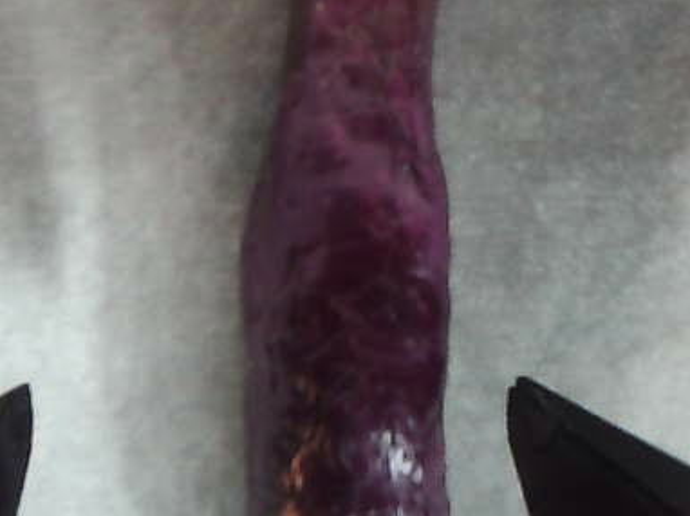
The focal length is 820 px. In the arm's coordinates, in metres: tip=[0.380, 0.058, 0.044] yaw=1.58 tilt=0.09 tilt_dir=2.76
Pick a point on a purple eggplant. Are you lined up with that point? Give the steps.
Purple eggplant: pixel (353, 350)
Spot straight below the gripper: (271, 408)
Error right in the image ≈ 0.012 m
Error up in the image ≈ 0.013 m
Image right, in the arm's axes = (cos(yaw), sin(yaw)) = (cos(1.58), sin(1.58)) = (-0.009, 1.000)
Image up, in the arm's axes = (-sin(yaw), cos(yaw)) = (-1.000, -0.009)
Move = error right × image right + error up × image up = 0.012 × (-0.009, 1.000) + 0.013 × (-1.000, -0.009) = (-0.013, 0.012) m
New position = tip + move = (0.380, 0.058) + (-0.013, 0.012) = (0.367, 0.070) m
Length of the move = √((-0.013)² + 0.012²) = 0.018 m
Lined up (within 0.02 m)? 0.018 < 0.02, so yes
